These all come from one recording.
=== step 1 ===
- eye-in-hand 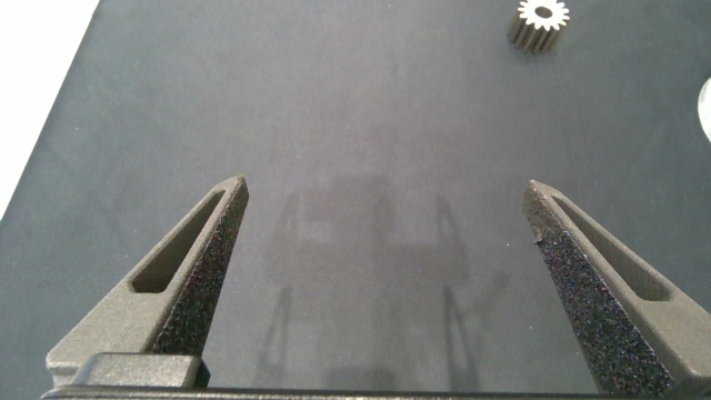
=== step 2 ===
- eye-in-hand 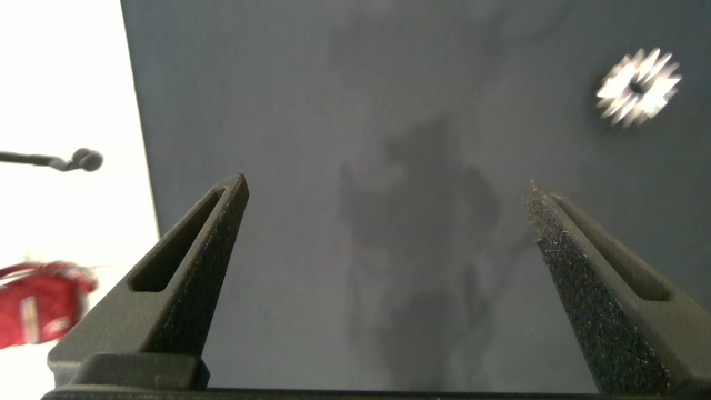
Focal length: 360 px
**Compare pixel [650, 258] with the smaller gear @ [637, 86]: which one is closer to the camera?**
smaller gear @ [637, 86]

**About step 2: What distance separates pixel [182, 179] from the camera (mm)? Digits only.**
346

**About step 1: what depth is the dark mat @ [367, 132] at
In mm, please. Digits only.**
280

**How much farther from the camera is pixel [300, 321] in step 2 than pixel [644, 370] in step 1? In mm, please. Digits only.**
281

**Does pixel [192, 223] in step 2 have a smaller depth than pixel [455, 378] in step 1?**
Yes.

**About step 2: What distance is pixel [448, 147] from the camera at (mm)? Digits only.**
293

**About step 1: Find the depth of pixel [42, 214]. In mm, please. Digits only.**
251

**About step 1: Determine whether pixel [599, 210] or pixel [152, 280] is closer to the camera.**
pixel [152, 280]

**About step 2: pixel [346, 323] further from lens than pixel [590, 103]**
Yes.

